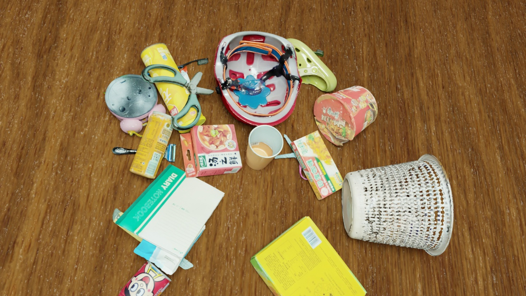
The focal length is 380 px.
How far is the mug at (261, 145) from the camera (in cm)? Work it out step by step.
Edge pixels: (262, 124), (262, 168)
Actual size parallel to the image plane ≈ 10.3 cm
Apparent size = 168 − 124 = 44 px
Distance from the camera = focal length × actual size ÷ apparent size = 380 × 10.3 ÷ 44 = 89.0 cm
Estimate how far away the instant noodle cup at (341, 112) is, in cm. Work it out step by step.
Edge pixels: (318, 128), (374, 97)
Actual size parallel to the image plane ≈ 16.3 cm
Apparent size = √((374 − 318)² + (128 − 97)²) = 64 px
Distance from the camera = focal length × actual size ÷ apparent size = 380 × 16.3 ÷ 64 = 96.8 cm
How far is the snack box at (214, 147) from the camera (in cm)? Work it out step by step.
Edge pixels: (182, 151), (239, 151)
Actual size parallel to the image plane ≈ 13.6 cm
Apparent size = 239 − 182 = 57 px
Distance from the camera = focal length × actual size ÷ apparent size = 380 × 13.6 ÷ 57 = 90.7 cm
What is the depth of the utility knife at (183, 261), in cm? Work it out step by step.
Edge pixels: (112, 213), (187, 269)
Actual size parallel to the image plane ≈ 20.4 cm
Apparent size = √((187 − 112)² + (269 − 213)²) = 94 px
Distance from the camera = focal length × actual size ÷ apparent size = 380 × 20.4 ÷ 94 = 82.5 cm
